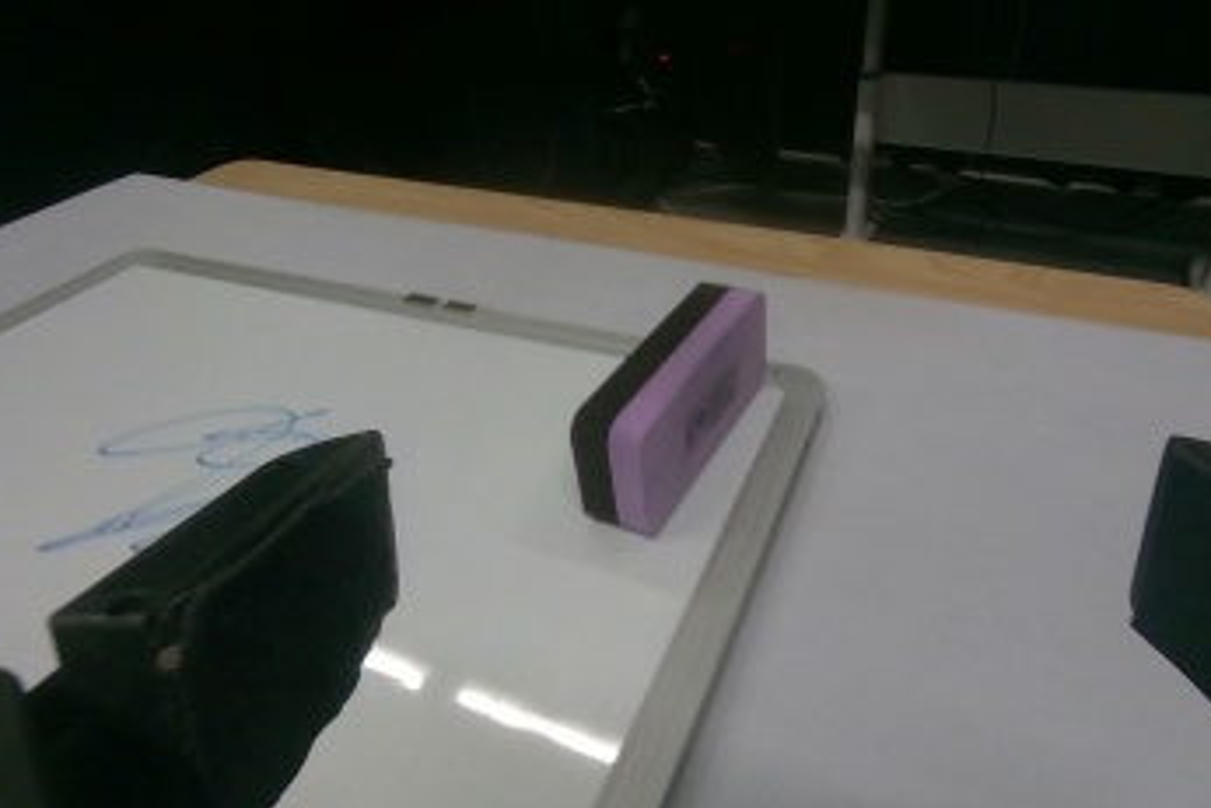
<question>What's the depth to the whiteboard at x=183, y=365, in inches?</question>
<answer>15.0 in</answer>
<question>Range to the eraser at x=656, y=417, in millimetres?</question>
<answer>255 mm</answer>
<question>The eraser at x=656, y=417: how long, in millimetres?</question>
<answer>109 mm</answer>
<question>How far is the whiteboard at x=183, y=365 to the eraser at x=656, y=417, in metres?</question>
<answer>0.274 m</answer>
